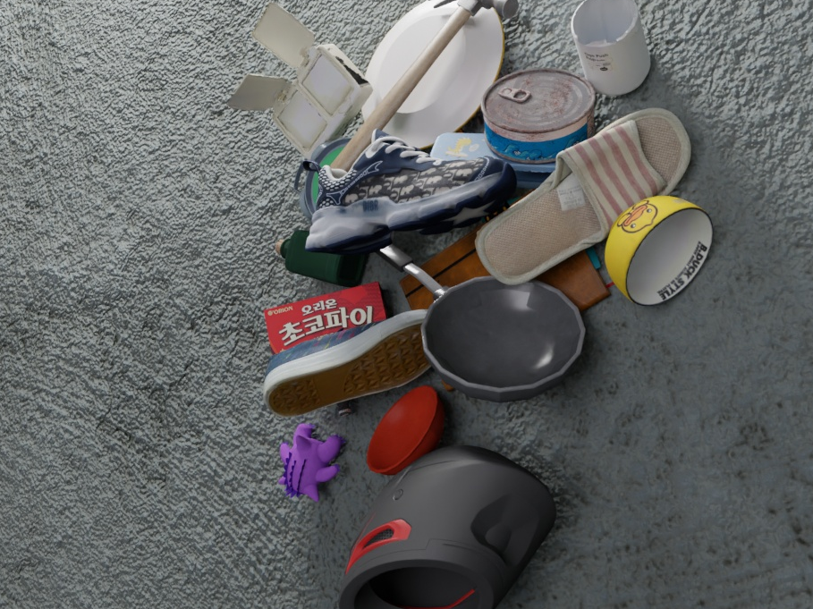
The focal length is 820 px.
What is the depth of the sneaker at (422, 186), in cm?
93.3
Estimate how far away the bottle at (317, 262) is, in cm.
111.5
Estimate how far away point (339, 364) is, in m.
0.960
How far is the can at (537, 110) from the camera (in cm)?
94.8
